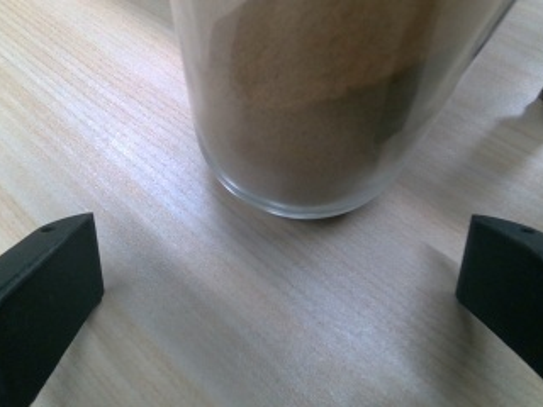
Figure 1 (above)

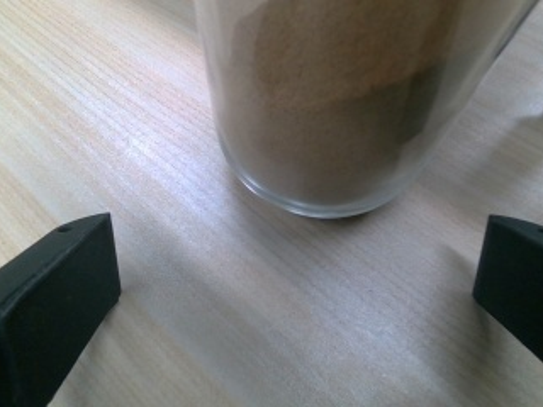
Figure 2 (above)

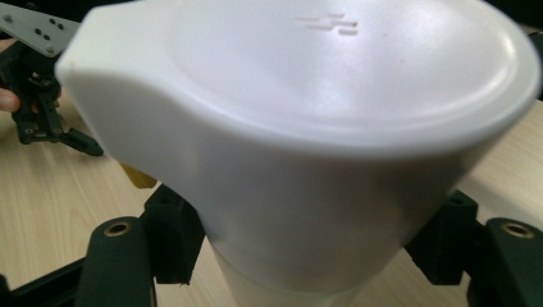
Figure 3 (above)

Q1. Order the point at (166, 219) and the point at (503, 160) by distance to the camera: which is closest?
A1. the point at (166, 219)

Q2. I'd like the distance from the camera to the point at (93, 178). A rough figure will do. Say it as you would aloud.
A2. thirty-one centimetres

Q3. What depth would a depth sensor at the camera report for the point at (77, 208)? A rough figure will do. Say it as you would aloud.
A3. twenty-eight centimetres

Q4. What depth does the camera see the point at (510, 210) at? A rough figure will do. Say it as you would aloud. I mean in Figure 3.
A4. twenty-six centimetres

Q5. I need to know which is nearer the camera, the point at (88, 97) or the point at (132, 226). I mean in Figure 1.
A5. the point at (132, 226)

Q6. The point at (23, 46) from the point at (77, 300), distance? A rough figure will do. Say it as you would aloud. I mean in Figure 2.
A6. seventeen centimetres

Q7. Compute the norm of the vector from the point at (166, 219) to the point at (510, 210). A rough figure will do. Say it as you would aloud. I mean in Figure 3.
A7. thirty-two centimetres

